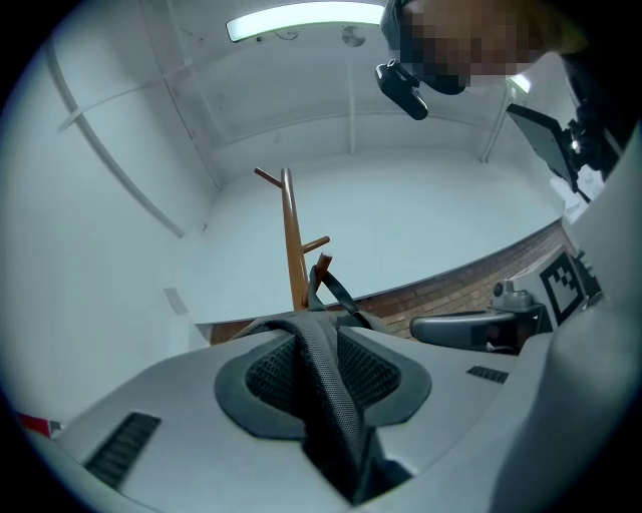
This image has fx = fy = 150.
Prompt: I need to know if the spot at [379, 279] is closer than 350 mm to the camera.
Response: nope

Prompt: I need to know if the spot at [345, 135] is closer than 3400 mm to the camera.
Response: yep

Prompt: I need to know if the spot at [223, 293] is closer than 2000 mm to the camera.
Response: yep

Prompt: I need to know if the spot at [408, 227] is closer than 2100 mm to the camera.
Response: yep

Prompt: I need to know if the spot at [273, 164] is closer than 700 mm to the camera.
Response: nope

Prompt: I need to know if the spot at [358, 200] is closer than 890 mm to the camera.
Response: nope

